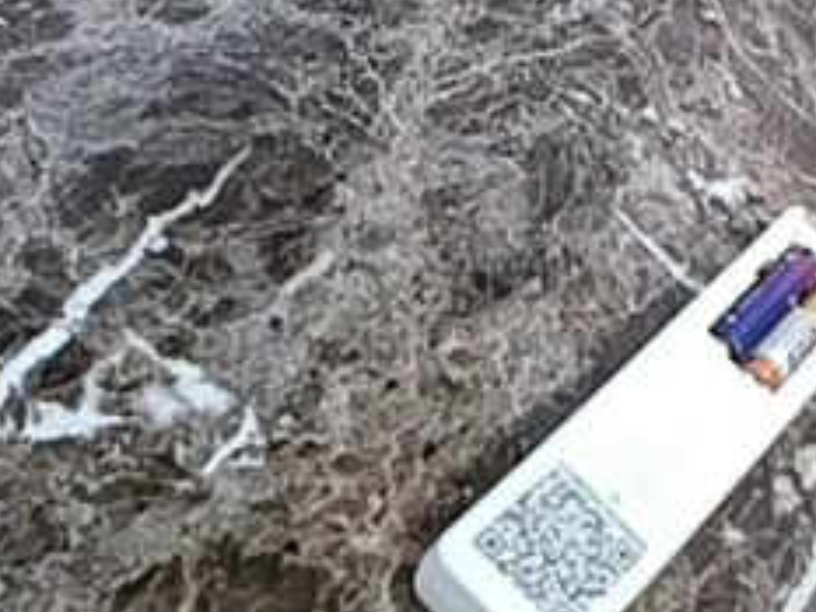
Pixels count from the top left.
Input: Could you tell me the width of the black QR code at (x=558, y=547)? Answer in a sentence.
Output: Width-wise, the black QR code at (x=558, y=547) comes in at 25 millimeters.
